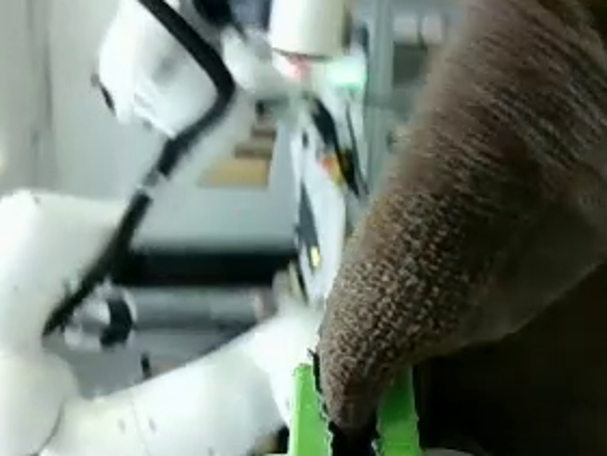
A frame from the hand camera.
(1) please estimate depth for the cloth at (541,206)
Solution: ~12.7 cm.
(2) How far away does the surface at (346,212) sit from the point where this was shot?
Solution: ~234.5 cm.
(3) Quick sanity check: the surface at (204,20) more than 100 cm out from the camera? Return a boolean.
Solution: False
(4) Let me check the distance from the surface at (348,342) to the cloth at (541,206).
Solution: ~4.0 cm.
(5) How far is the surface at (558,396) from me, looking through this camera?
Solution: ~15.3 cm.
